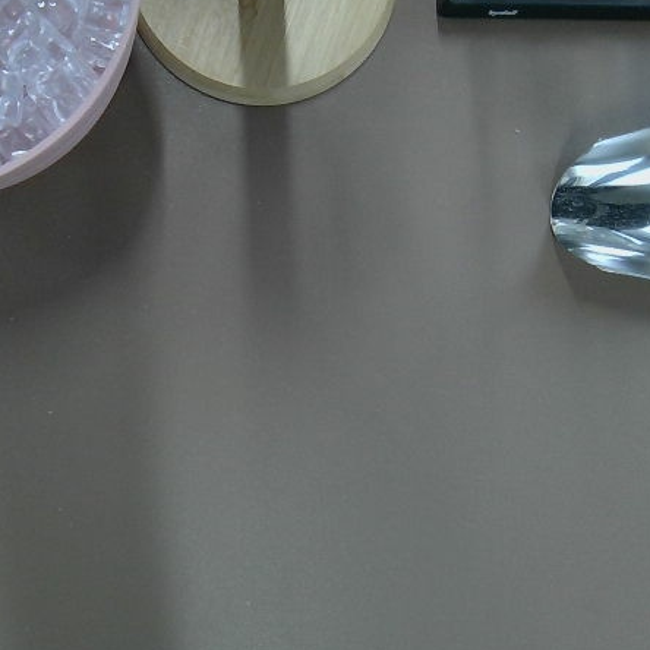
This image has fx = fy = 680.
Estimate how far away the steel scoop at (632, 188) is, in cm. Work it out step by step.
True span ≈ 7.7 cm
Edge pixels: (632, 132), (632, 277)
Span in the image = 277 - 132 = 145 px
Distance = focal length × true span / span in the image = 680 × 7.7 / 145 = 36.1 cm
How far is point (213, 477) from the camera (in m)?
0.369
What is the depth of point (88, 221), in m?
0.371
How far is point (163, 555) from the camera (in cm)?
36.6
